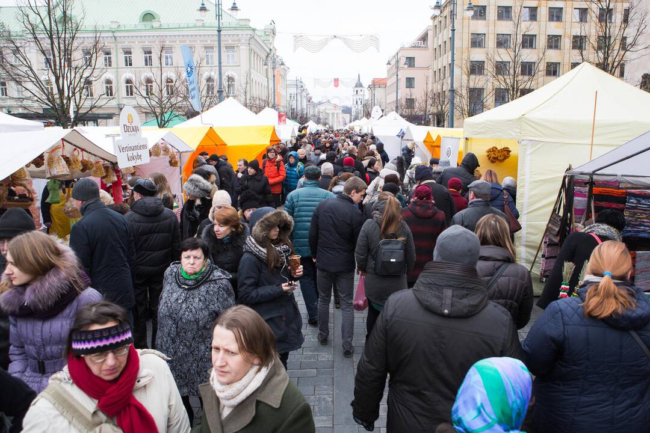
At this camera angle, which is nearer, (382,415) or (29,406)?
(29,406)

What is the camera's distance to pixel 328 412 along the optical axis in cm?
448

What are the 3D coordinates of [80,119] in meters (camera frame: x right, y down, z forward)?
(-10.20, -4.04, 21.75)

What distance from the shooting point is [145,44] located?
57531mm

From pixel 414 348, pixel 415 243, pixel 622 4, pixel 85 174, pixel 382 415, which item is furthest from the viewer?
pixel 622 4

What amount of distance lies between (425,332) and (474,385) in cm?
83

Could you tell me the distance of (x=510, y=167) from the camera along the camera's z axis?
37.4 feet

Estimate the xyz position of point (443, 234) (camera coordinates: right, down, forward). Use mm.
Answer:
(657, 98, 2879)

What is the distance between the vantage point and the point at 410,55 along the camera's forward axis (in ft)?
244

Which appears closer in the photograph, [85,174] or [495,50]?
[85,174]

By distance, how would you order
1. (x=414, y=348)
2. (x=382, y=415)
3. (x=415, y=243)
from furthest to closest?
(x=415, y=243) > (x=382, y=415) > (x=414, y=348)

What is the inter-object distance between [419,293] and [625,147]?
12.6ft

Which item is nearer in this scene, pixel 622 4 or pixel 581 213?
pixel 581 213

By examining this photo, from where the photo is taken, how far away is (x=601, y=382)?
2.75 metres

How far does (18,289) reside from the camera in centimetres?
297

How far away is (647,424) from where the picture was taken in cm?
277

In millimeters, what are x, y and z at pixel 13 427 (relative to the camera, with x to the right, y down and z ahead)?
(-1506, 1020, 2518)

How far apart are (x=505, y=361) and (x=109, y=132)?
33.6 ft

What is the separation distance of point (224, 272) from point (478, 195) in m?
3.43

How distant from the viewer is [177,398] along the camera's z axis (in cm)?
253

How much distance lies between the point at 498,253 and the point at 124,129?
5547 mm

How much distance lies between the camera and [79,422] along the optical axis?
217 centimetres

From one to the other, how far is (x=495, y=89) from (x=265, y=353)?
4883cm
